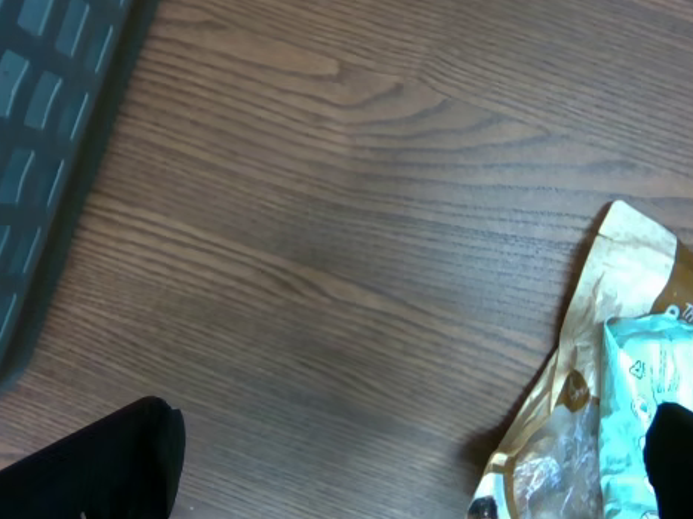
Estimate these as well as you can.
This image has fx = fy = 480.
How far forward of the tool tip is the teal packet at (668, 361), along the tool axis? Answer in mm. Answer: Approximately 120 millimeters.
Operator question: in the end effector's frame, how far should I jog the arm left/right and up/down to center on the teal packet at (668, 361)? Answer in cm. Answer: Go 13.1 centimeters to the right and 7.9 centimeters down.
